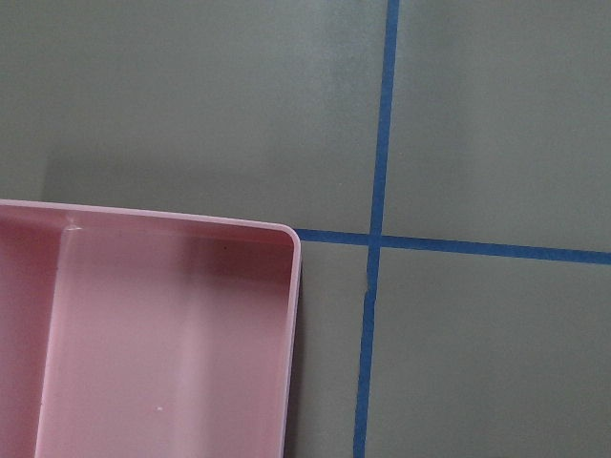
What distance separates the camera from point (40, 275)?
1.271 ft

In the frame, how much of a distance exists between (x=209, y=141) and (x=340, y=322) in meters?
0.202

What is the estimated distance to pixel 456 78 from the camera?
0.391 metres

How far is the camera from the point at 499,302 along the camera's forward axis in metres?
0.375

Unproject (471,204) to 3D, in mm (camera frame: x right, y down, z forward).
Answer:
(142, -20, 383)

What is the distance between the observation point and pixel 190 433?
385 millimetres

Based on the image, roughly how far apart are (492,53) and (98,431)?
484 millimetres

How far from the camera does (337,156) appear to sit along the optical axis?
39.5cm

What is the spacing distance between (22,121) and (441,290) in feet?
1.384

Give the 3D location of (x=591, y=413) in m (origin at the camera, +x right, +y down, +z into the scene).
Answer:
(0.235, 0.154, 0.362)

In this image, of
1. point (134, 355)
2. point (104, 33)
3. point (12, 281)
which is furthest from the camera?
point (104, 33)

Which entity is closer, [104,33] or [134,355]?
[134,355]

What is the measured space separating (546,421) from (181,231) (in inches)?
13.56

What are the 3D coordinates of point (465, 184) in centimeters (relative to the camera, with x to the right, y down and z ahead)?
(13.8, -3.7, 38.4)

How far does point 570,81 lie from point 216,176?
0.323 m

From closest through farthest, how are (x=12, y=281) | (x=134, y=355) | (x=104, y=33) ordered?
(x=12, y=281)
(x=134, y=355)
(x=104, y=33)

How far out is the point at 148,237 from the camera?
40.1 centimetres

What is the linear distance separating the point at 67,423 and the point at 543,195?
1.525ft

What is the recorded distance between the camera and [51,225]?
38.9 cm

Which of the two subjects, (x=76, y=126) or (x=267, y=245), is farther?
(x=76, y=126)

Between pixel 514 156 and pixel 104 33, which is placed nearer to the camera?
pixel 514 156

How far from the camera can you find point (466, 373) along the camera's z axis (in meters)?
0.373

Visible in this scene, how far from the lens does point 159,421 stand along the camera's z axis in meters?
0.388
